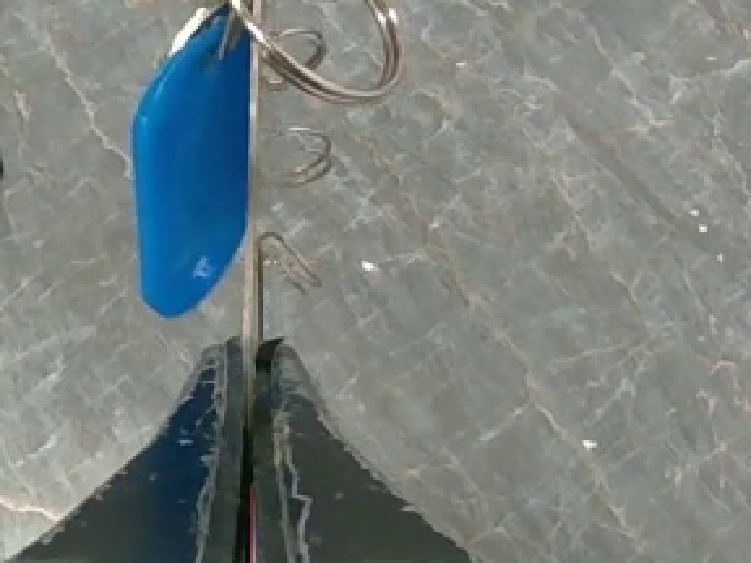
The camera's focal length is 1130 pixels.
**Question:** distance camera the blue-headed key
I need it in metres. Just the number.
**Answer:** 0.128

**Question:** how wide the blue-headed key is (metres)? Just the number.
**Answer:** 0.014

